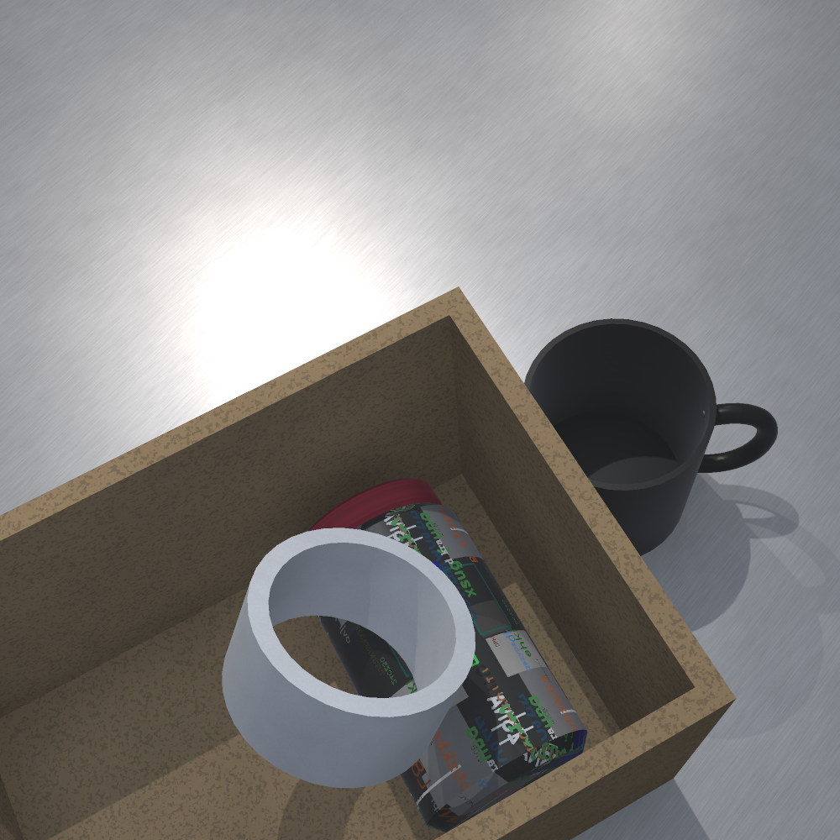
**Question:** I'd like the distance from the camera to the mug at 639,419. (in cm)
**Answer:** 64.6

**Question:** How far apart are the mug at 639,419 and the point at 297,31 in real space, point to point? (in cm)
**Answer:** 36.5

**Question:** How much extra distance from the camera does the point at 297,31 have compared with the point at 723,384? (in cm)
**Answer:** 13.7

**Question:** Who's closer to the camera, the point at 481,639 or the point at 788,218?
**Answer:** point at 481,639

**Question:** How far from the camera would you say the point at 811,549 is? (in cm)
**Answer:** 61.3

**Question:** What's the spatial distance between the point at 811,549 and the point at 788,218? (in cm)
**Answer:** 21.0

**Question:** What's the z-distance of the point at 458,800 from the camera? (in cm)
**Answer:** 49.6

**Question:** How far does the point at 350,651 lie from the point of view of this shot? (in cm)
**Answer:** 53.7

